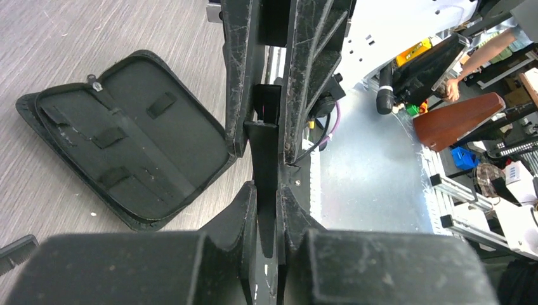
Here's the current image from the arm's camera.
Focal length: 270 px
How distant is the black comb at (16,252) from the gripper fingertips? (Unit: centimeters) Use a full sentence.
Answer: The distance separating the black comb at (16,252) from the fingertips is 27.8 centimeters.
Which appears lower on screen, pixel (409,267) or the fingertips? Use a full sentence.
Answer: In the photo, pixel (409,267) appears lower than the fingertips.
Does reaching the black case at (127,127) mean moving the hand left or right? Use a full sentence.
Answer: To line up with the black case at (127,127), the gripper must shift left.
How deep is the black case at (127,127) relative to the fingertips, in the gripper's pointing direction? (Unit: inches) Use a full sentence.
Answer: The along-axis distance from the fingertips to the black case at (127,127) works out to 7.3 inches.
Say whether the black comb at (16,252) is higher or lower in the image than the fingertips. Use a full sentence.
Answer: In the image, the black comb at (16,252) appears lower than the fingertips.
